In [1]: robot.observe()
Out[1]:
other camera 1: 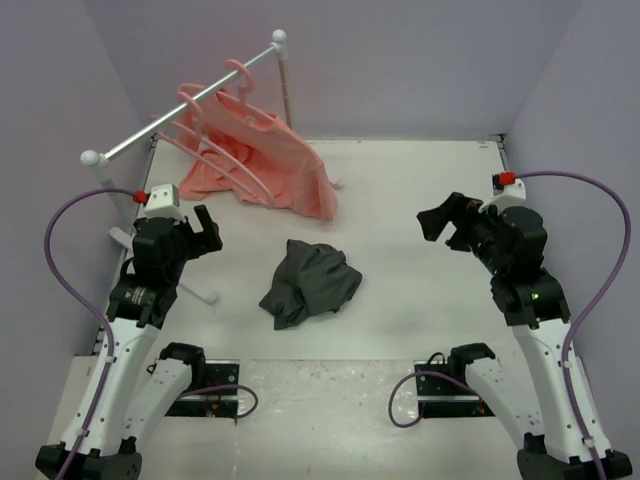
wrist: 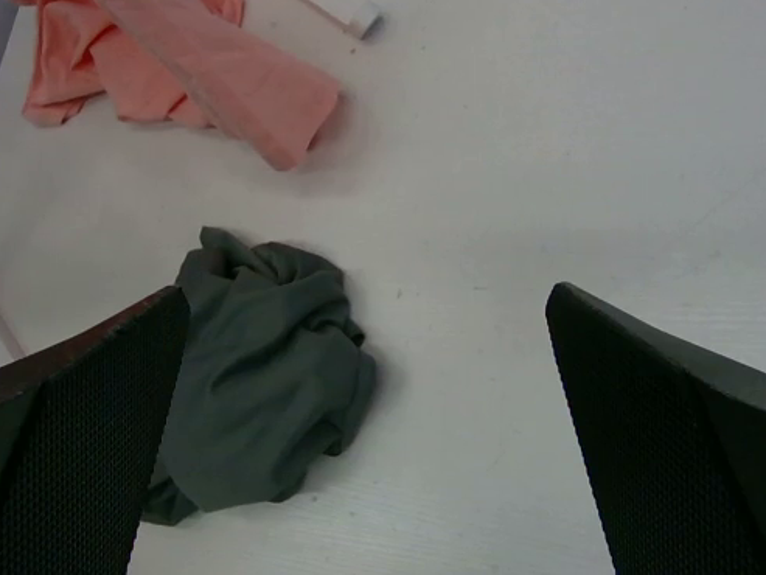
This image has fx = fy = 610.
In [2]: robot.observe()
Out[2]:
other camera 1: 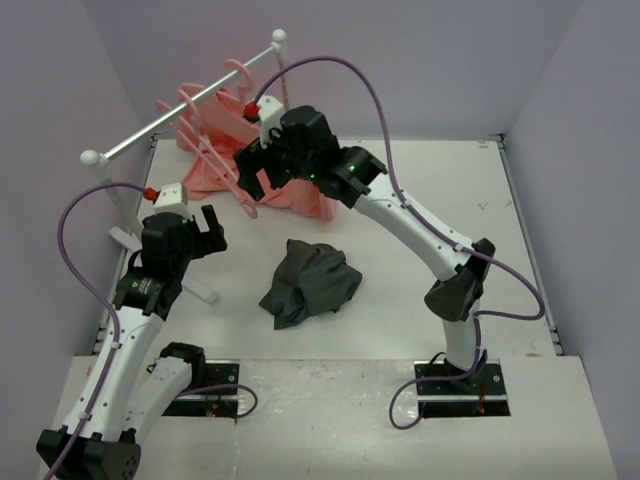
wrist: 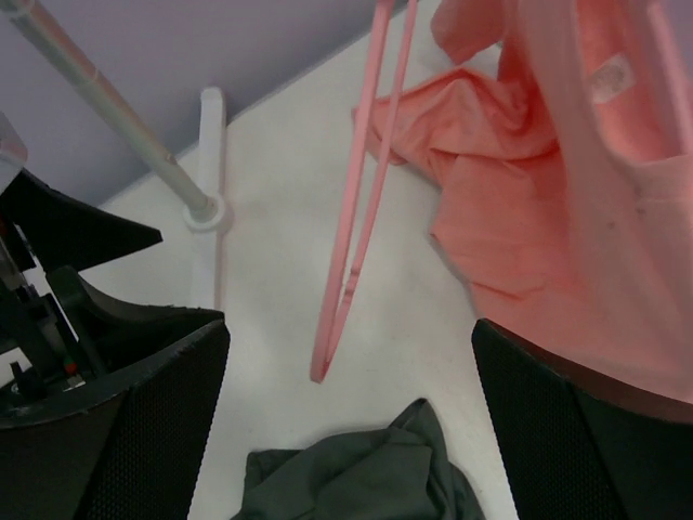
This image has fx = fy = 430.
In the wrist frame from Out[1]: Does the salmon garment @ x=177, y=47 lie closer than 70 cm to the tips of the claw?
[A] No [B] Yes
B
